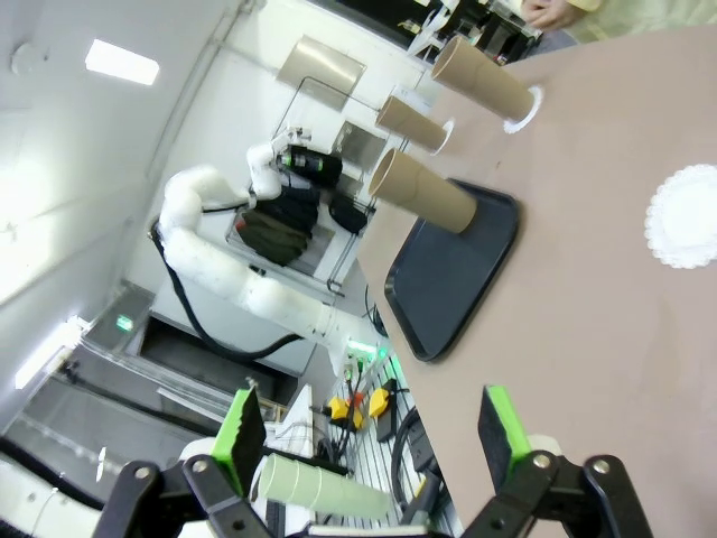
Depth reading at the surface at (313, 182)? Approximately 13.5 ft.
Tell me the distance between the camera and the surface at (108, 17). Approximately 6.1 ft.
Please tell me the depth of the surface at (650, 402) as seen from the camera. Approximately 0.8 ft.
